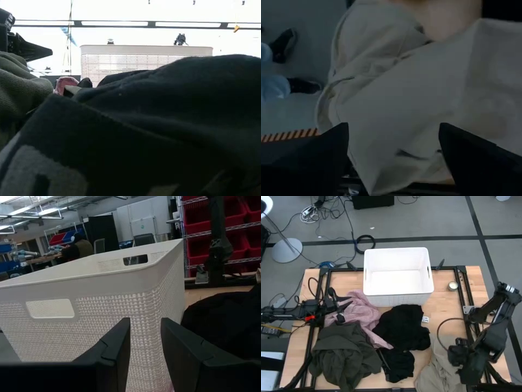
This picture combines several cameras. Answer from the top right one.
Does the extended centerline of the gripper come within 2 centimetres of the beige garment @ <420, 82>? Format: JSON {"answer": false}
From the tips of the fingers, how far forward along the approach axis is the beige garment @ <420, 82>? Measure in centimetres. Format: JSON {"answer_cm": 2.9}
